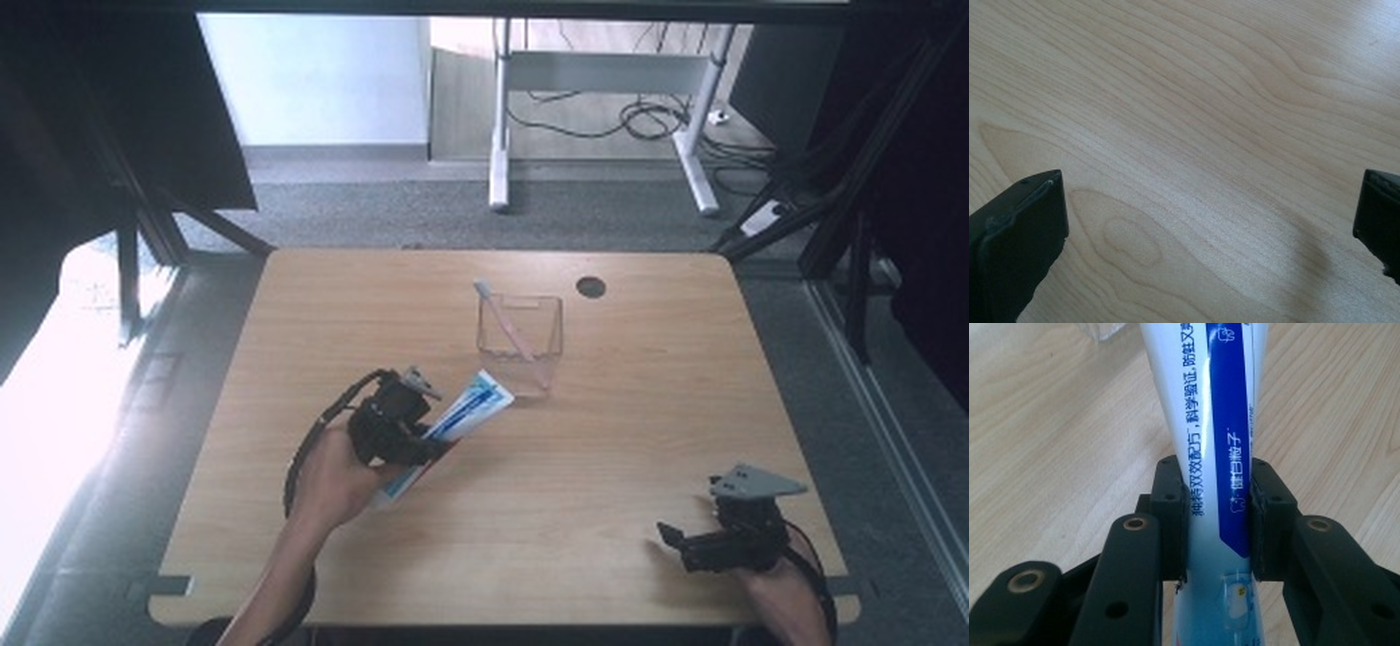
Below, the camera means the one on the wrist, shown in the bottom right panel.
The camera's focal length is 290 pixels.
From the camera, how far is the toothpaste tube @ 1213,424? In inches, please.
Close to 3.4 in.
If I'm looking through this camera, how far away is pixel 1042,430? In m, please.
It's about 0.184 m away.
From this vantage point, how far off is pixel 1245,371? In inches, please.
Estimated at 3.4 in.
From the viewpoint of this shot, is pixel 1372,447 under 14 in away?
yep
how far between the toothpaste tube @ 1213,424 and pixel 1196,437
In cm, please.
~0.7 cm
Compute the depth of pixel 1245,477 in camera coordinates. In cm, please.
The camera is 8.9 cm from pixel 1245,477.
